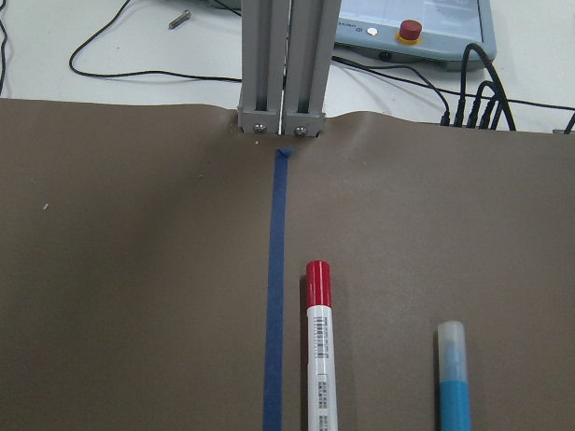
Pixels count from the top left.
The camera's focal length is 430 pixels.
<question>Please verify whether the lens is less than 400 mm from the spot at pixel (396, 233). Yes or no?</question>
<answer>Yes</answer>
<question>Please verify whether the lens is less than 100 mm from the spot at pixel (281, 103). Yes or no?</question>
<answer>No</answer>
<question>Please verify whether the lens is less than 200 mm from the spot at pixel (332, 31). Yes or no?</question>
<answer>No</answer>
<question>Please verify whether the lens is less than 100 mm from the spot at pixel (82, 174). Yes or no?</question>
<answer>No</answer>
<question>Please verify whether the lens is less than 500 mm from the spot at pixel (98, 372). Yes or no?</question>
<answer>Yes</answer>
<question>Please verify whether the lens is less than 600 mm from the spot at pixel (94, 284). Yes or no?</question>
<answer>Yes</answer>
